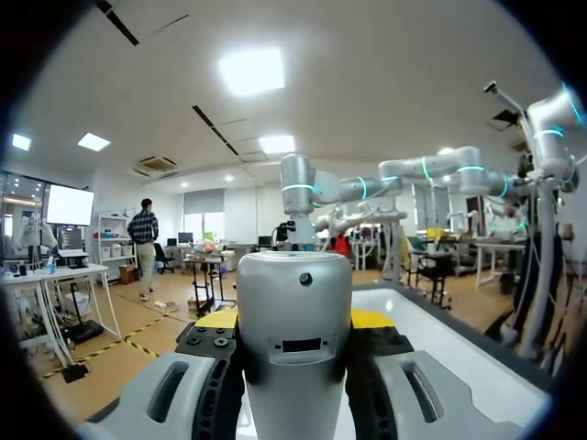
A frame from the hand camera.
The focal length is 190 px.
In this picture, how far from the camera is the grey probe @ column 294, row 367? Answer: Around 0.063 metres.
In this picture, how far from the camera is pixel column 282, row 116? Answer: Around 2.434 metres.
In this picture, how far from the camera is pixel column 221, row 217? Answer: Around 4.944 metres.
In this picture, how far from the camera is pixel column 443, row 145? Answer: Around 2.873 metres.
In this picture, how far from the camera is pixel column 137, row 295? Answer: Around 2.304 metres.
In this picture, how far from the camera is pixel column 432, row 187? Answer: Around 4.033 metres.
